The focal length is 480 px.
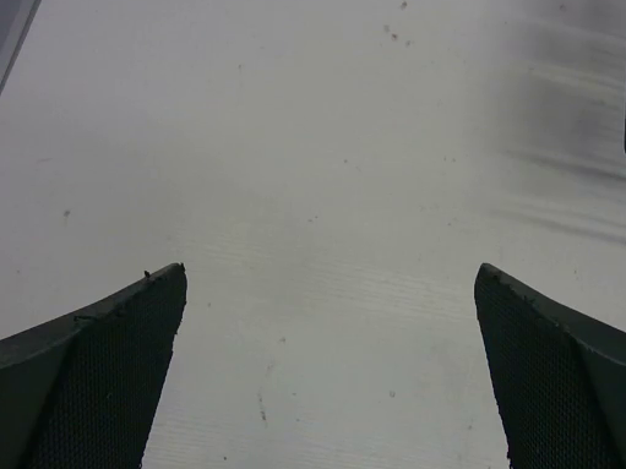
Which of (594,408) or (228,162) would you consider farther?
(228,162)

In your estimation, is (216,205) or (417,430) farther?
(216,205)

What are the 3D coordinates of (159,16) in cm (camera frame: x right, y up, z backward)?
(-13.6, 19.4, -42.8)

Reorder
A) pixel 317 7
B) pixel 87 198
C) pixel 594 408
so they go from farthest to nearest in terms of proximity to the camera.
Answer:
1. pixel 317 7
2. pixel 87 198
3. pixel 594 408

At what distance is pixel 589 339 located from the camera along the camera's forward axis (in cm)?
8.5

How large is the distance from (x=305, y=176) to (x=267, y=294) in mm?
102

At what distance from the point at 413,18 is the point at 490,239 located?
0.22 m

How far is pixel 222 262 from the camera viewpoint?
0.38 metres

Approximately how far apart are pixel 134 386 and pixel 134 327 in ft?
0.04

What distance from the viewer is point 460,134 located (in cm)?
41.6

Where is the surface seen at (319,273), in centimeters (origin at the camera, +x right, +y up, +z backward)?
(0.5, -3.1, -38.3)

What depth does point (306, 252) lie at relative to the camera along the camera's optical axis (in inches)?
15.21

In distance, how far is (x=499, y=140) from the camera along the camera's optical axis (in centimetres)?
41.6

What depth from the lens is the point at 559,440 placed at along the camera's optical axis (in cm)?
9.2

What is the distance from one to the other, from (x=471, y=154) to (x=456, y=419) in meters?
0.22

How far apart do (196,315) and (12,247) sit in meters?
0.15

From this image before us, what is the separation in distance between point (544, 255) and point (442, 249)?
0.09 metres

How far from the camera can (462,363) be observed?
1.221 ft

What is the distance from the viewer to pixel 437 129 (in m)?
0.42

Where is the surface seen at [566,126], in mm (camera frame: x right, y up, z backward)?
(236, 100, -423)

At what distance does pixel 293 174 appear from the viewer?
40.0 centimetres

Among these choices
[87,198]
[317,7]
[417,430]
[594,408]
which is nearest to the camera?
[594,408]

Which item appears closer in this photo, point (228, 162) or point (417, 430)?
point (417, 430)
